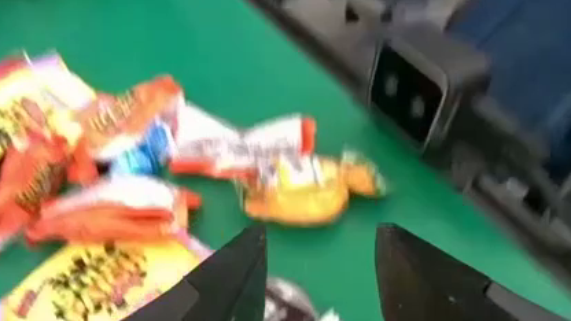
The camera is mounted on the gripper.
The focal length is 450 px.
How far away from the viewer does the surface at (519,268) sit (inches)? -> 7 inches
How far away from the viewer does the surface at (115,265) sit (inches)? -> 7 inches
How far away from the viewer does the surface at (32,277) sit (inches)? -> 7 inches
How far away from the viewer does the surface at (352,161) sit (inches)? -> 8 inches
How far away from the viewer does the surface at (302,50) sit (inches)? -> 11 inches
